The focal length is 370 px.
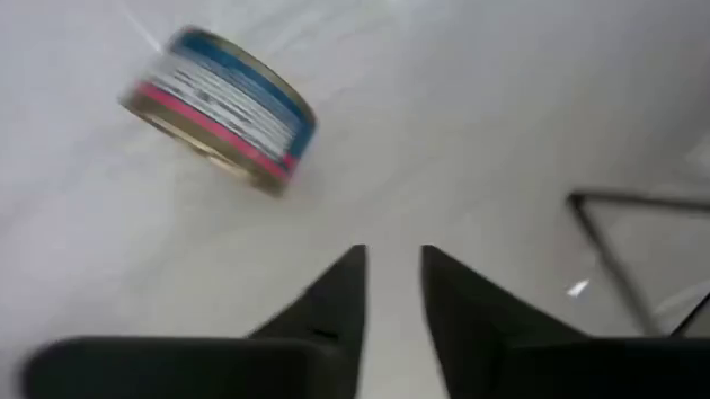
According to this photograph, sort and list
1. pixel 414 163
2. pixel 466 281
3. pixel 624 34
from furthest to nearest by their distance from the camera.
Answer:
pixel 624 34
pixel 414 163
pixel 466 281

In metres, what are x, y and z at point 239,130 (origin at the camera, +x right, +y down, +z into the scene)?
(-0.048, -0.029, 0.152)

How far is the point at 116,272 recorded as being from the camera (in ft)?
0.718

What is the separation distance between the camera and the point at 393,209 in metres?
0.271

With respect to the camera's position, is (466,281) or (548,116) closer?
(466,281)

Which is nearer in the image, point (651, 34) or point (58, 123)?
point (58, 123)

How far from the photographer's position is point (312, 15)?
236 millimetres

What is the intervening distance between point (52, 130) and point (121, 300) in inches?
4.13

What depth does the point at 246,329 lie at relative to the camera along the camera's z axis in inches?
9.75

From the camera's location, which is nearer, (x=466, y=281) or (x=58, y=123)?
(x=466, y=281)

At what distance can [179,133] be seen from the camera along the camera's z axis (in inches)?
5.80

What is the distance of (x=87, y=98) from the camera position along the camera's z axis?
204mm

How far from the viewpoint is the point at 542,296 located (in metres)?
0.327

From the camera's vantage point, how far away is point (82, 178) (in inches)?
8.19

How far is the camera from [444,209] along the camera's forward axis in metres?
0.284

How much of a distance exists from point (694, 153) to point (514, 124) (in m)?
0.234

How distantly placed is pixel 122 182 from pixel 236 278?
0.090 m

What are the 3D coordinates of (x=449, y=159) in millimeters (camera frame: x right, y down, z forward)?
(72, -31, 280)

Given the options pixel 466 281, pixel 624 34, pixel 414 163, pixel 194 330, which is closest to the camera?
pixel 466 281

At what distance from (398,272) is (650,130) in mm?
287

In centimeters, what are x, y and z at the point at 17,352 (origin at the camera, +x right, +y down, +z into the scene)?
(-19.3, 8.7, 20.8)

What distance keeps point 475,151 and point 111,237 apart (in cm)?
25.6

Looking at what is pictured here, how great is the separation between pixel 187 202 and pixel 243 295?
0.072 metres
